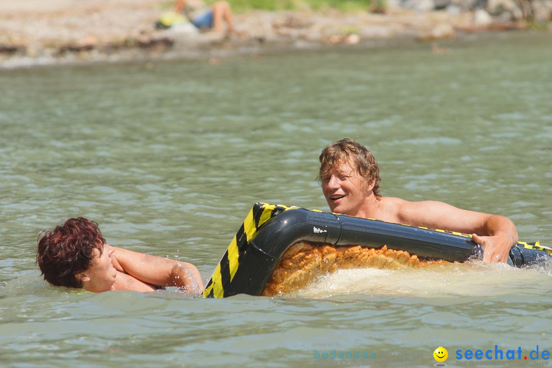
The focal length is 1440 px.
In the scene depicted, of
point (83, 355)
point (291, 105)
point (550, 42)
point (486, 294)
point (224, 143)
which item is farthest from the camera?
point (550, 42)

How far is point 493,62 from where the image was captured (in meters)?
29.5

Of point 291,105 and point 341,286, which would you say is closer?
point 341,286

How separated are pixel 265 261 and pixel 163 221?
523cm

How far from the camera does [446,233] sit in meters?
8.89

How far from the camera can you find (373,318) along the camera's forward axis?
773cm

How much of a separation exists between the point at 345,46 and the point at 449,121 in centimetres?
1616

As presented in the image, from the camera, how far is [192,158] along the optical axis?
1739 centimetres

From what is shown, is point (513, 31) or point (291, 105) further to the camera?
point (513, 31)

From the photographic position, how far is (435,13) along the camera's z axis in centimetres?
4462

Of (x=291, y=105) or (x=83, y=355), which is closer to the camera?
(x=83, y=355)

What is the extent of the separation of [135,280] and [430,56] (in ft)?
77.0

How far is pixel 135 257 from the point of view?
9.35 metres

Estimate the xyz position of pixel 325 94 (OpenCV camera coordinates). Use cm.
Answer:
(85, -154, 2464)

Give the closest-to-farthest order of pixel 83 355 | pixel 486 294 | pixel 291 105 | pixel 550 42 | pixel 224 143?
pixel 83 355 < pixel 486 294 < pixel 224 143 < pixel 291 105 < pixel 550 42

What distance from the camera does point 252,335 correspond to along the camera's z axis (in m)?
7.39

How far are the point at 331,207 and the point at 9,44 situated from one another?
84.6ft

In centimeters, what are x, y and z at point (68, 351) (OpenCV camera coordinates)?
(-103, 83, 713)

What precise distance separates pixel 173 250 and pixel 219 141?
7393mm

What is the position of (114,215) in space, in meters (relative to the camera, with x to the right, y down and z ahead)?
(-1.50, 0.30, 13.34)

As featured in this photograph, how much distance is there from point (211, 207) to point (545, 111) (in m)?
8.34

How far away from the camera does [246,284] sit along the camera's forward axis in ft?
26.8

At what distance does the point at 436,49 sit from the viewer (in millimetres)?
33812
